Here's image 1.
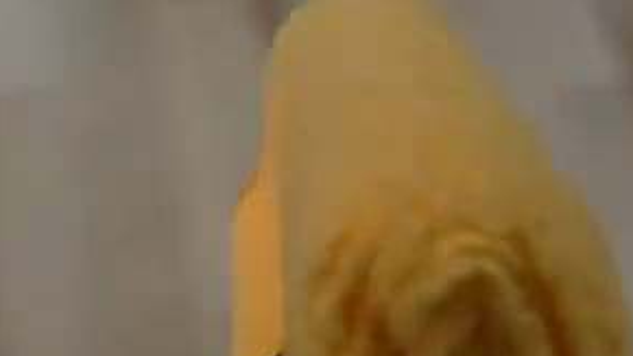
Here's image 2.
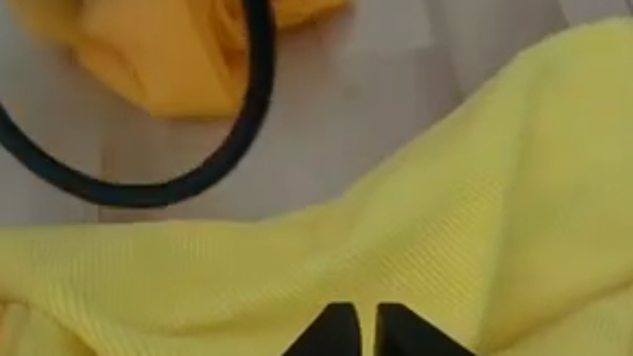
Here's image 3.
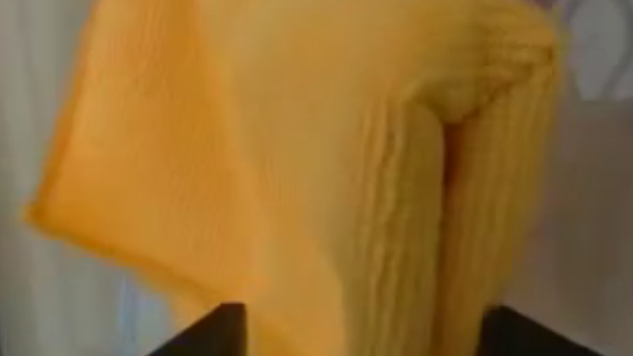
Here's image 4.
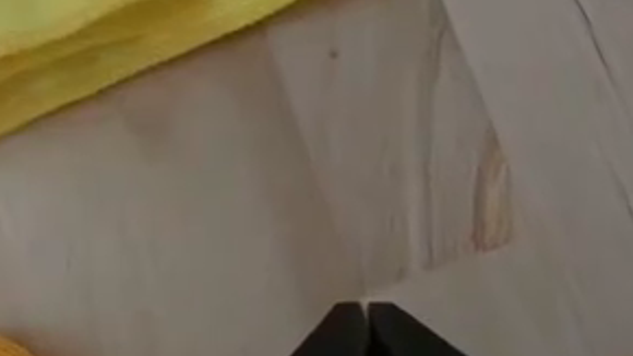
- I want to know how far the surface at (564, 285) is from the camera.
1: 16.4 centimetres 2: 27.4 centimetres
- 1
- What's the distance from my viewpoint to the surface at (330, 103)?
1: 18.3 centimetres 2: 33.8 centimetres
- 1
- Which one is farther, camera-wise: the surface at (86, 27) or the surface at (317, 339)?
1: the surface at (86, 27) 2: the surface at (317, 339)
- 1
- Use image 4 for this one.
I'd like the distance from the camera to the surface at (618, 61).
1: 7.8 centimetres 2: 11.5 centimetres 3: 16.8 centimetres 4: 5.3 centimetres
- 3
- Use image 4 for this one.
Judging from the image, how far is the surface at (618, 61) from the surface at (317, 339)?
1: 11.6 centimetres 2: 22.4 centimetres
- 1
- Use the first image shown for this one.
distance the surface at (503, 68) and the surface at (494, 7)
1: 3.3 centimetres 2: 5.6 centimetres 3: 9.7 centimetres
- 1
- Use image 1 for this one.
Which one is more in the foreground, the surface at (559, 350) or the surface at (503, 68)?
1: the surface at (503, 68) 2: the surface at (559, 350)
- 2
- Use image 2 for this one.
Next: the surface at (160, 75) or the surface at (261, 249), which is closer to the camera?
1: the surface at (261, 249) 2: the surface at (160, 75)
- 1
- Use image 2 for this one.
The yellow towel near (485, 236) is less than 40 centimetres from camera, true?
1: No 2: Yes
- 2
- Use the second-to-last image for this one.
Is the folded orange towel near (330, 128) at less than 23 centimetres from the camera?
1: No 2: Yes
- 2
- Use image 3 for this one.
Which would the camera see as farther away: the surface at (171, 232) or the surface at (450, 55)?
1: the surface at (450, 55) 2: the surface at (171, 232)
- 2
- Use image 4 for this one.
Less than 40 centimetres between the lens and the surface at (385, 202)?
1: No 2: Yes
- 2
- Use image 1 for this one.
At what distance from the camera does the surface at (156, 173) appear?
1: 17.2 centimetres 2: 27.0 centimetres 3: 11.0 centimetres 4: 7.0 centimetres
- 2
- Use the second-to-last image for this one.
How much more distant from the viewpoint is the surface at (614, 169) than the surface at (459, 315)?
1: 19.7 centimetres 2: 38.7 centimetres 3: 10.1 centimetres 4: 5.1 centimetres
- 4
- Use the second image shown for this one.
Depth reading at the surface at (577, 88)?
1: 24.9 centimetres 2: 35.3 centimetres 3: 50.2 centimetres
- 1
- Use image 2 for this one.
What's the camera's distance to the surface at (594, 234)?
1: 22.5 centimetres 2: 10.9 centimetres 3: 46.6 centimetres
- 1
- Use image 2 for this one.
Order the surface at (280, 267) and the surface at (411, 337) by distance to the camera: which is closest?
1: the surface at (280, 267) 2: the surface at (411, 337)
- 2
